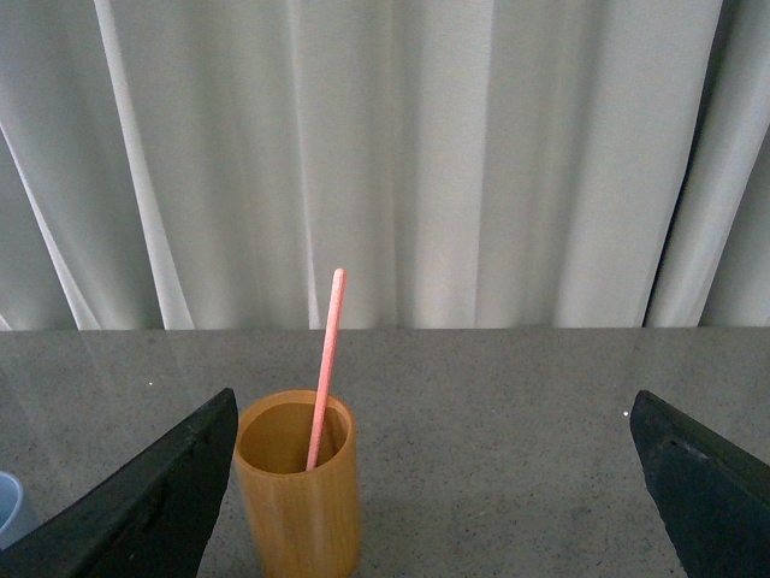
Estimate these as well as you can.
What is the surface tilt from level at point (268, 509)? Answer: About 90°.
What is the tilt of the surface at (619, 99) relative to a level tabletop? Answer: About 88°.
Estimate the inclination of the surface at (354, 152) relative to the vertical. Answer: About 1°.
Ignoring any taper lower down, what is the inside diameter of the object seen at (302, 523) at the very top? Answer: About 73 mm.
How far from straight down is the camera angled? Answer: About 61°.
